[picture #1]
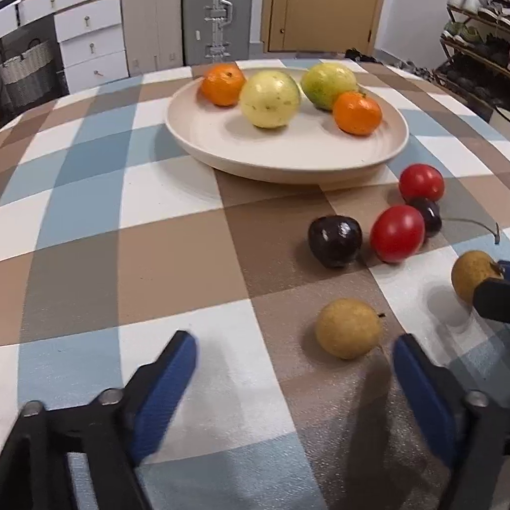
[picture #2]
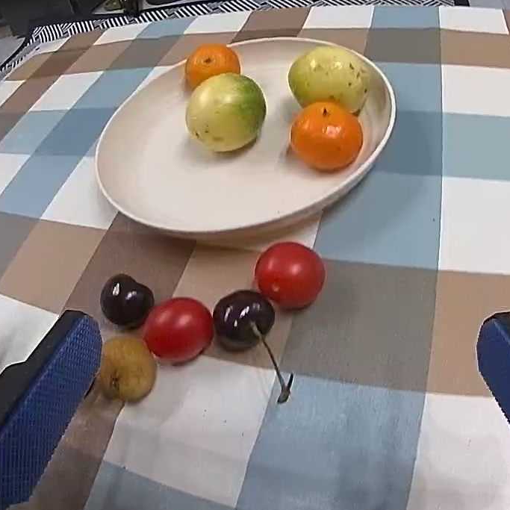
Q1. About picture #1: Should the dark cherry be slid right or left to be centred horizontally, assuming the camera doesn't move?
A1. left

